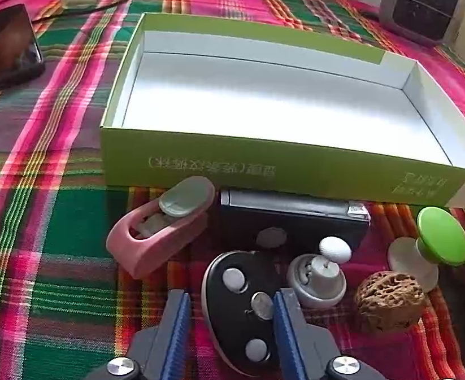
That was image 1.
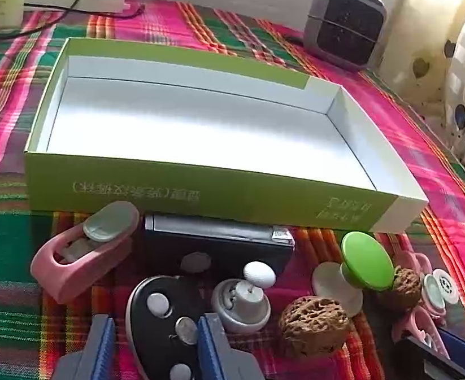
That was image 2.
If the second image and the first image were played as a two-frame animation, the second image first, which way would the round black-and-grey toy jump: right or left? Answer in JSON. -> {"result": "right"}
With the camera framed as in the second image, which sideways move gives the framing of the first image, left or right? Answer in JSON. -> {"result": "left"}
